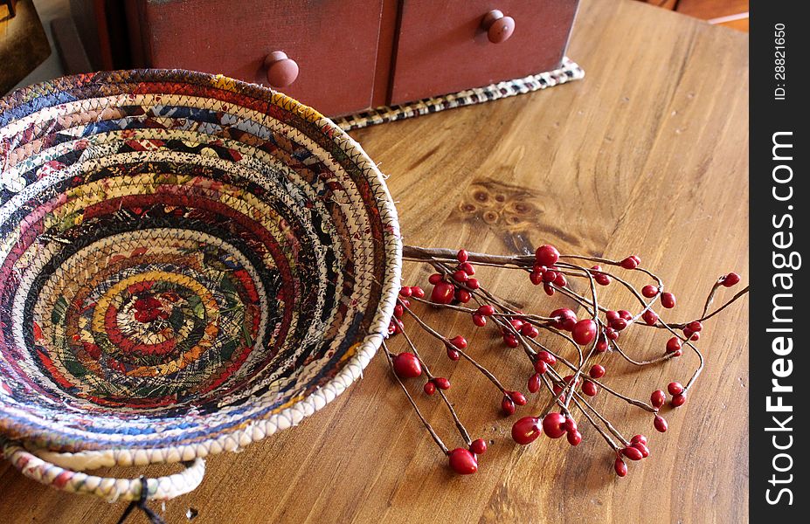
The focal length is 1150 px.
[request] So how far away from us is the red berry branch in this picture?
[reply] about 65.5 centimeters
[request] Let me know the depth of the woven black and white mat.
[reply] about 79.9 centimeters
